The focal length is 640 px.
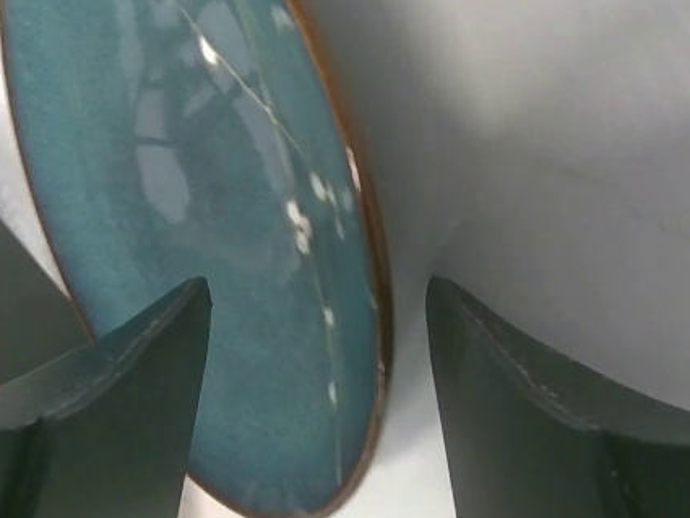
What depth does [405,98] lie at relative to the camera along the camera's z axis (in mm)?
138

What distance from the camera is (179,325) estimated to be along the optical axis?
12.1 cm

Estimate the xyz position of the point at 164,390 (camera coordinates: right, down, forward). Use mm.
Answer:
(-32, 23, 111)

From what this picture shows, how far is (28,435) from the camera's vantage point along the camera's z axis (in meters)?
0.06

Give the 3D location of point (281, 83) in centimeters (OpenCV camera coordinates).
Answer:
(-1.6, -4.4, 15.5)

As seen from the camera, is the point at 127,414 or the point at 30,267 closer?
the point at 127,414

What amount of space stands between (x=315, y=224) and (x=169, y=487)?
0.07m

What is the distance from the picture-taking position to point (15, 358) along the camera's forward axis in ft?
0.92

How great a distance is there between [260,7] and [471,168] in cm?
6.5

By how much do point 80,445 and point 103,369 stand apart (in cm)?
2.0

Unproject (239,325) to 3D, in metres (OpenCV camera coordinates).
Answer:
(-0.036, 0.022, 0.213)

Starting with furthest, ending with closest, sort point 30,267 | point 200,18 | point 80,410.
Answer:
point 30,267 → point 200,18 → point 80,410

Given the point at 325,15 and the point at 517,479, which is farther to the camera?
the point at 325,15

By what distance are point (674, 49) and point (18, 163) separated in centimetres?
38.2

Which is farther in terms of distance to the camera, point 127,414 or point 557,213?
point 557,213

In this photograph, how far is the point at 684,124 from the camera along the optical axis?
0.326 ft

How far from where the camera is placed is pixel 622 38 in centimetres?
10.1

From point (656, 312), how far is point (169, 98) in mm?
154

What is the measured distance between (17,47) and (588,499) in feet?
0.83

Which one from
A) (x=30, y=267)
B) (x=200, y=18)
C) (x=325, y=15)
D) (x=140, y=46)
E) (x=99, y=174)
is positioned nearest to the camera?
(x=325, y=15)

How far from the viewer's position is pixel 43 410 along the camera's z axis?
7.7 cm

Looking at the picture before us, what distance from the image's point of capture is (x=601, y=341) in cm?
12.4

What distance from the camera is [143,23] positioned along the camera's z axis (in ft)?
0.64
